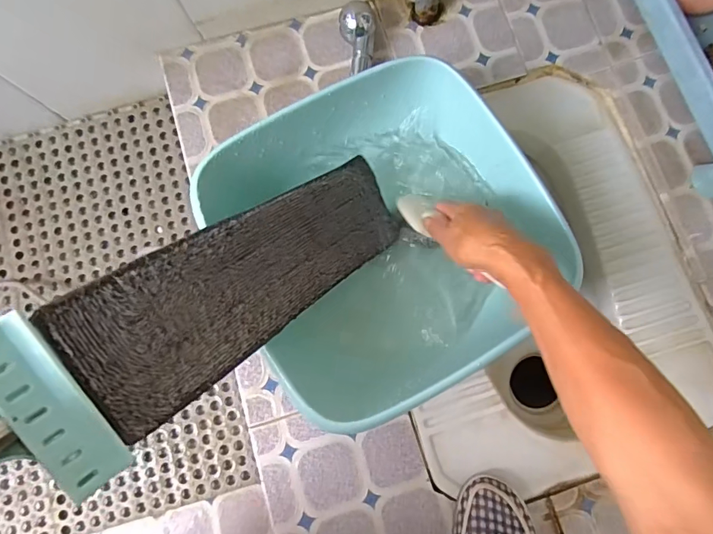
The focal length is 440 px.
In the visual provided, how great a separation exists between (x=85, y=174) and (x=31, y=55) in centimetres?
16.1

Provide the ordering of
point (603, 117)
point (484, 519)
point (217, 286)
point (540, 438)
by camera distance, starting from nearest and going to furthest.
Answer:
1. point (217, 286)
2. point (484, 519)
3. point (540, 438)
4. point (603, 117)

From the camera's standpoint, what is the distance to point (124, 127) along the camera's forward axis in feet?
2.267

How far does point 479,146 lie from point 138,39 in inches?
20.28

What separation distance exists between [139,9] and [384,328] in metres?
0.548

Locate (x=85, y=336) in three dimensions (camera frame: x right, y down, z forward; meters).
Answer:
(-0.177, 0.046, 0.304)

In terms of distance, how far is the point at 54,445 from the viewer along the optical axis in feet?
0.928

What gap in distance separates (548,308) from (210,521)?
0.535 m

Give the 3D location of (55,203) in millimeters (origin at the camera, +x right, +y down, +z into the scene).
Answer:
(-439, -93, 682)

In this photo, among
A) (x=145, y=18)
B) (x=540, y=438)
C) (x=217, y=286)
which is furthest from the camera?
(x=145, y=18)

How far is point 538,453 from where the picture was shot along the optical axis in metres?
0.490

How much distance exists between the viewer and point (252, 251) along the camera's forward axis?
39.2 cm

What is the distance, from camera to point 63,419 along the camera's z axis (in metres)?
0.286

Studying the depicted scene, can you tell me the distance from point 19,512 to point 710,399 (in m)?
0.899

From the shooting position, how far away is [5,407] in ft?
0.893

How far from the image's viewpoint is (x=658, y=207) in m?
0.530

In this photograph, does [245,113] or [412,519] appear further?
[245,113]

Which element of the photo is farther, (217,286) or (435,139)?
(435,139)

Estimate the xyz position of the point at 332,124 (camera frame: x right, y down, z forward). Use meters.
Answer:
(-0.026, -0.163, 0.505)

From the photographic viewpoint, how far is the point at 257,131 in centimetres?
45.8

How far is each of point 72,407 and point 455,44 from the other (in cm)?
58.3

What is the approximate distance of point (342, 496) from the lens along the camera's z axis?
49.4 cm

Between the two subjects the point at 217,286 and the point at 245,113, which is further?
the point at 245,113
